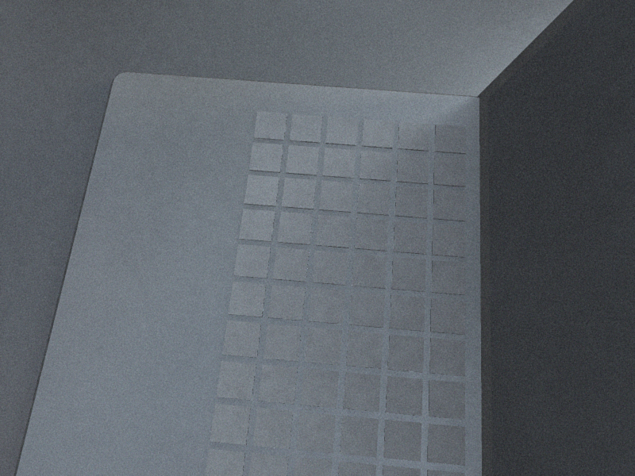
Question: Let me know the depth of pixel x=25, y=399. I need it in millimetres. Number only.
Answer: 277

Question: how far pixel x=12, y=466 from pixel x=25, y=399
I need it in millimetres. Number only.
Answer: 29

Question: I want to know how far pixel x=164, y=340 is from the camera. I need it in millimetres. Number only.
Answer: 275

Question: Does pixel x=153, y=378 or pixel x=65, y=211 sit farther from the camera?
Answer: pixel x=65, y=211

Question: how far apart pixel x=65, y=211 and pixel x=153, y=378
I need it in millimetres. Number only.
Answer: 106

Question: What's the z-distance of pixel x=12, y=466 from the camera, in millimetres? Number only.
Answer: 267

Question: I want to know how far pixel x=164, y=340 is from pixel x=9, y=178. I need it in millimetres. Number only.
Answer: 131

